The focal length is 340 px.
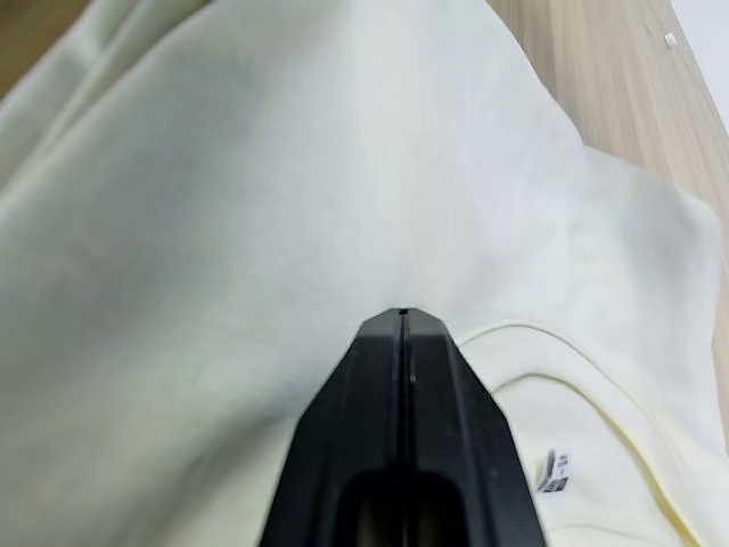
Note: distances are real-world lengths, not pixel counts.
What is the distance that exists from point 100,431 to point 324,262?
62 mm

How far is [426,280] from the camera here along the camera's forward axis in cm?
10.4

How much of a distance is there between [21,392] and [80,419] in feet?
0.042

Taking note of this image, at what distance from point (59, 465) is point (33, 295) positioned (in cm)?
3.6

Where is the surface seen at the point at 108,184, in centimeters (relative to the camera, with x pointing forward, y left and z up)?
(8.0, 6.1, 2.5)

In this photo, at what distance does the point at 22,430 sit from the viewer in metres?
0.071

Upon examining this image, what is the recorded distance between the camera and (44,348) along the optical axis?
74mm

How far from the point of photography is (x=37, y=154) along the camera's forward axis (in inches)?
2.81

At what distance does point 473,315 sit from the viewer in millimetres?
112

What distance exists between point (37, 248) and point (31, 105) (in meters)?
0.030

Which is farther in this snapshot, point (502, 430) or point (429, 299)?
point (429, 299)

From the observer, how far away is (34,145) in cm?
7.1

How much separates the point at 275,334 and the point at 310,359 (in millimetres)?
11

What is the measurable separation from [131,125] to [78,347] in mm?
53

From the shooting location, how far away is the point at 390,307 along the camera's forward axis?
9.5 centimetres

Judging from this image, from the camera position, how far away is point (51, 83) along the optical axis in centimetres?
7.4

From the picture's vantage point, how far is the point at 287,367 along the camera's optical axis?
0.083m

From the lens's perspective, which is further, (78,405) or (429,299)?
(429,299)

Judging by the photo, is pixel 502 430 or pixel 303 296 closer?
pixel 502 430

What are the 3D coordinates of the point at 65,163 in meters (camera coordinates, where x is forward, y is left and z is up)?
(0.074, 0.066, 0.028)

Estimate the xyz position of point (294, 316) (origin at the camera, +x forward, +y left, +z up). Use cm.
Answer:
(8.5, 1.9, -0.6)
